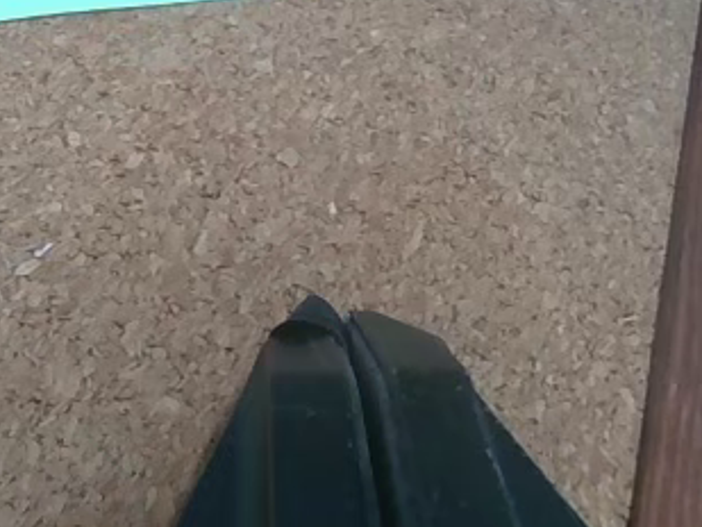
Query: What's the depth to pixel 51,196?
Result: 116 mm
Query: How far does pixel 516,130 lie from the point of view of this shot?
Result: 144 mm
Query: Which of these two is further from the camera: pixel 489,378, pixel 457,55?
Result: pixel 457,55
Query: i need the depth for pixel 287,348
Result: 93 mm
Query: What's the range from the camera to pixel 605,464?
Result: 106 mm
